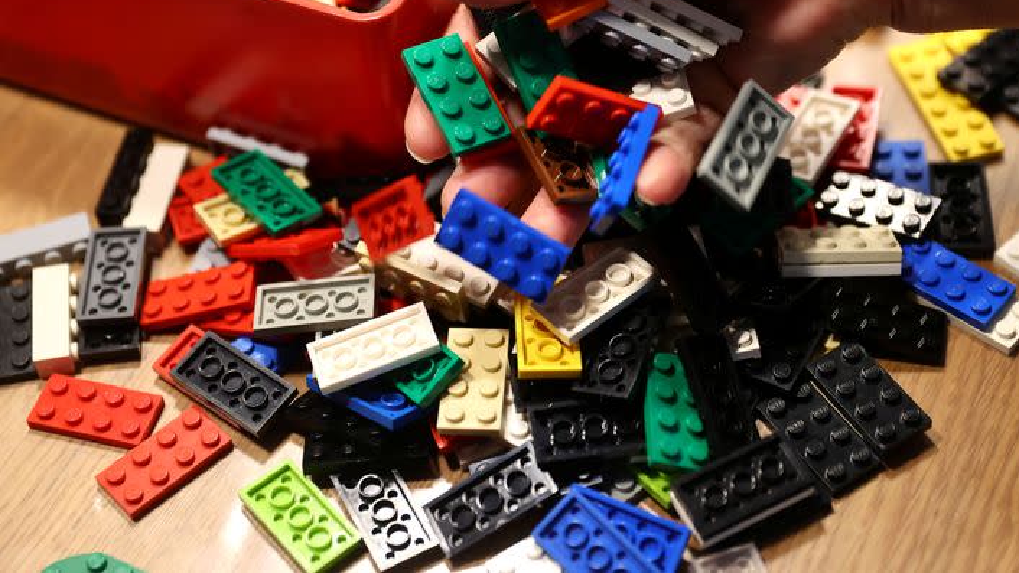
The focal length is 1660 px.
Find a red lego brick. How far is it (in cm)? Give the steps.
Position in the image: (95, 412)
Edge pixels: (35, 404), (159, 417)
Apparent size = √((159 - 35)² + (417 - 404)²) = 125 px
Real size ≈ 3.1 cm
Distance = focal length · real size / apparent size = 1660 · 3.1 / 125 = 41.2 cm
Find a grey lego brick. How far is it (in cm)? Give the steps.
Position in the image: (745, 146)
Edge pixels: (725, 199), (767, 93)
Apparent size = √((767 - 725)² + (199 - 93)²) = 114 px
Real size ≈ 2.6 cm
Distance = focal length · real size / apparent size = 1660 · 2.6 / 114 = 37.9 cm
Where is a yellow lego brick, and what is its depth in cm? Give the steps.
Position in the image: (943, 103)
Edge pixels: (904, 45), (982, 158)
Apparent size = √((982 - 904)² + (158 - 45)²) = 137 px
Real size ≈ 3.8 cm
Distance = focal length · real size / apparent size = 1660 · 3.8 / 137 = 46.0 cm
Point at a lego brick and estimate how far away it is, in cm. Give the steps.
Position in the image: (741, 491)
Edge pixels: (679, 514), (801, 466)
Apparent size = √((801 - 679)² + (514 - 466)²) = 131 px
Real size ≈ 3.0 cm
Distance = focal length · real size / apparent size = 1660 · 3.0 / 131 = 38.0 cm
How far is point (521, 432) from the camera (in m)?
0.40
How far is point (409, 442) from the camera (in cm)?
39.9
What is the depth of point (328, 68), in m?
0.42
